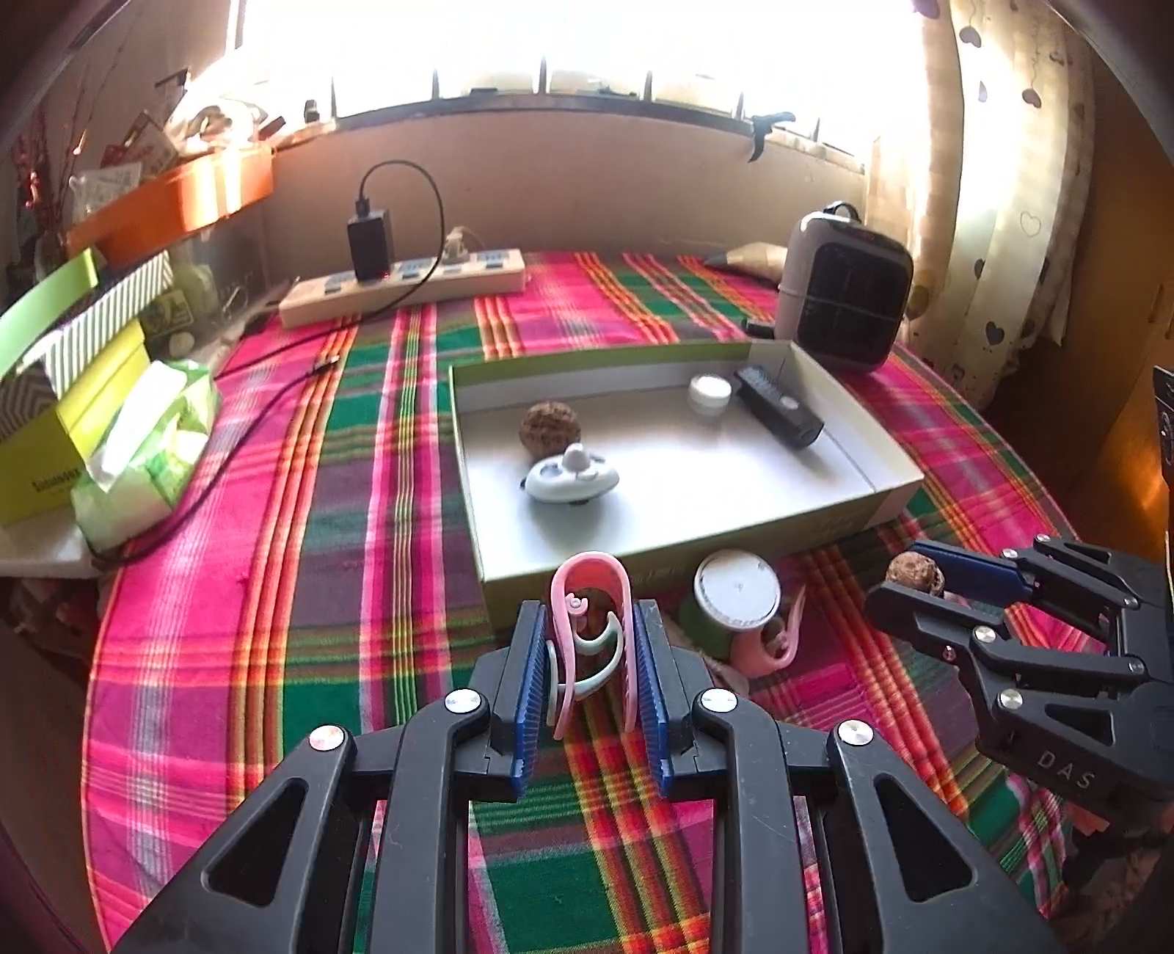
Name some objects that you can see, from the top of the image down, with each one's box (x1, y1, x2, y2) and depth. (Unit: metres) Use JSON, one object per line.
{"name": "black power adapter", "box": [347, 198, 393, 282], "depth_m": 0.340}
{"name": "white power strip", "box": [279, 250, 525, 329], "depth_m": 0.385}
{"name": "shallow white box", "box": [450, 341, 923, 628], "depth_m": 0.236}
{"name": "white round cap", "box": [688, 374, 732, 416], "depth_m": 0.265}
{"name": "white game controller", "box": [523, 443, 619, 503], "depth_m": 0.204}
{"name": "white round cap", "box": [693, 550, 781, 631], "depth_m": 0.160}

